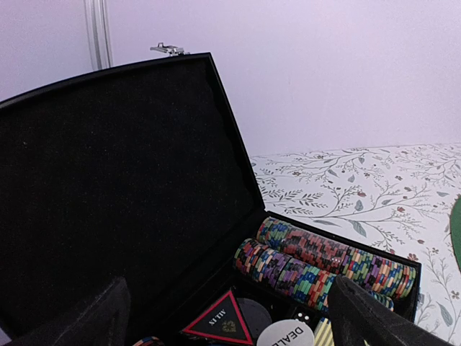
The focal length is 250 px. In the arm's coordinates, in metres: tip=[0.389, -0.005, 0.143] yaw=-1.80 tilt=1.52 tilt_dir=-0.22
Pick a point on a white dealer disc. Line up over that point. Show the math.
White dealer disc: at (287, 331)
Spot straight below the gripper: below the picture
Error right in the picture ≈ 0.040 m
Error up in the picture ≈ 0.027 m
Picture right, in the arm's axes = (cos(yaw), sin(yaw)) = (cos(-1.80), sin(-1.80)) = (-0.227, -0.974)
Picture up, in the arm's axes = (-sin(yaw), cos(yaw)) = (0.974, -0.227)
Move = error right * picture right + error up * picture up = 0.040 * (-0.227, -0.974) + 0.027 * (0.974, -0.227) = (0.017, -0.045) m
New position = tip + move = (0.389, -0.005) + (0.017, -0.045) = (0.406, -0.050) m
Length of the move = sqrt(0.017^2 + (-0.045)^2) = 0.048 m
Lined up before moving (within 0.02 m)? 0.048 >= 0.02, so no
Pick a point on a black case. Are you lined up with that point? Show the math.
Black case: at (128, 182)
Spot straight below the gripper: below the picture
Error right in the picture ≈ -0.082 m
Error up in the picture ≈ 0.100 m
Picture right, in the arm's axes = (cos(yaw), sin(yaw)) = (cos(-1.80), sin(-1.80)) = (-0.227, -0.974)
Picture up, in the arm's axes = (-sin(yaw), cos(yaw)) = (0.974, -0.227)
Move = error right * picture right + error up * picture up = -0.082 * (-0.227, -0.974) + 0.100 * (0.974, -0.227) = (0.116, 0.057) m
New position = tip + move = (0.389, -0.005) + (0.116, 0.057) = (0.505, 0.052) m
Length of the move = sqrt(0.116^2 + 0.057^2) = 0.129 m
Lined up (within 0.02 m)? 0.129 >= 0.02, so no
